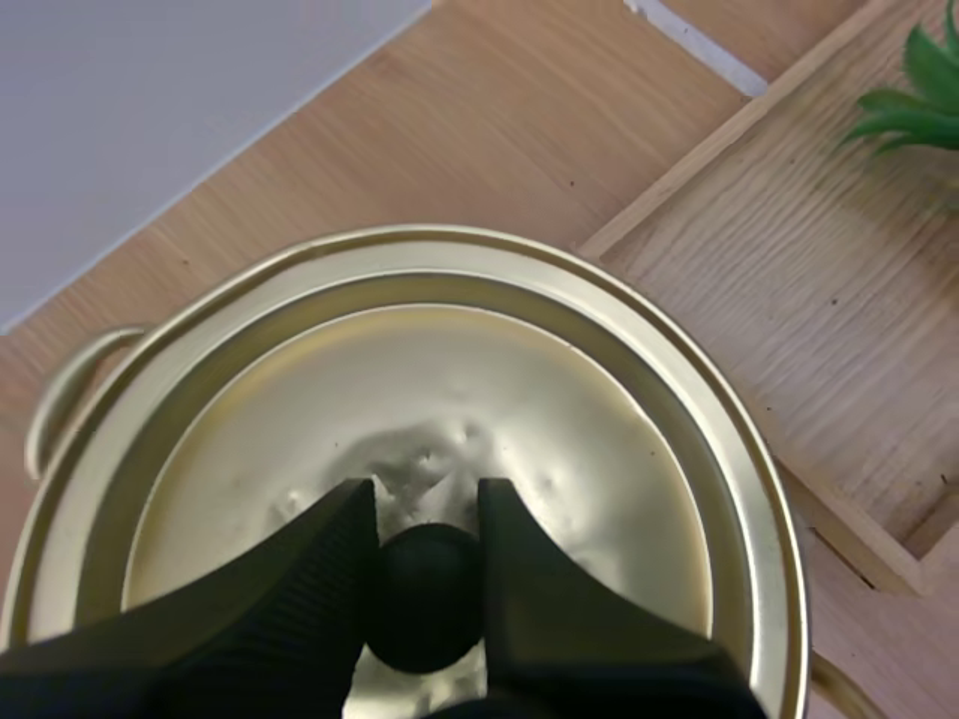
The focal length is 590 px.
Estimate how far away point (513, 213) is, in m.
0.249
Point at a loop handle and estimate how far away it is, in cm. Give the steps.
Position in the image: (68, 393)
Edges: (24, 458), (116, 330)
Apparent size = sqrt((116 - 24)^2 + (458 - 330)^2) = 158 px
Real size ≈ 3.7 cm
Depth = focal length * real size / apparent size = 590 * 3.7 / 158 = 13.8 cm
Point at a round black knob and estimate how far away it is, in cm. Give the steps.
Position in the image: (427, 605)
Edges: (424, 525), (424, 673)
Apparent size = 673 - 525 = 148 px
Real size ≈ 2.8 cm
Depth = focal length * real size / apparent size = 590 * 2.8 / 148 = 11.2 cm
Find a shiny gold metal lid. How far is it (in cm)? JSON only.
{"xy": [450, 373], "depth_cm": 14.7}
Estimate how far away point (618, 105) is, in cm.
26.1
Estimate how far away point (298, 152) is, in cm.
26.2
